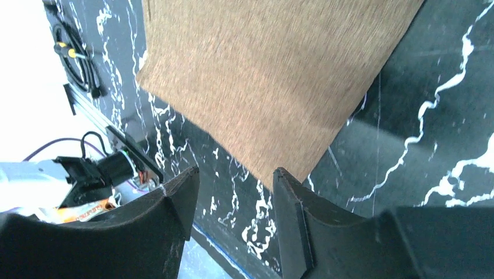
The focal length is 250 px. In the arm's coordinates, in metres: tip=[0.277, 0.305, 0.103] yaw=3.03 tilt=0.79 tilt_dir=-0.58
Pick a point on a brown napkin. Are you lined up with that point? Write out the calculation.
Brown napkin: pixel (263, 66)
Where the gripper would land, going straight down: (299, 128)
Offset right in the picture: about -0.042 m
Offset up in the picture: about 0.040 m
Picture right, in the arm's axes = (cos(yaw), sin(yaw)) = (cos(3.03), sin(3.03)) = (-0.994, 0.111)
Picture up, in the arm's axes = (-sin(yaw), cos(yaw)) = (-0.111, -0.994)
Move = offset right * picture right + offset up * picture up = -0.042 * (-0.994, 0.111) + 0.040 * (-0.111, -0.994) = (0.037, -0.044) m
New position = tip + move = (0.277, 0.305) + (0.037, -0.044) = (0.314, 0.261) m
Distance to move = sqrt(0.037^2 + (-0.044)^2) = 0.057 m
Lined up (within 0.02 m)? 0.057 >= 0.02, so no
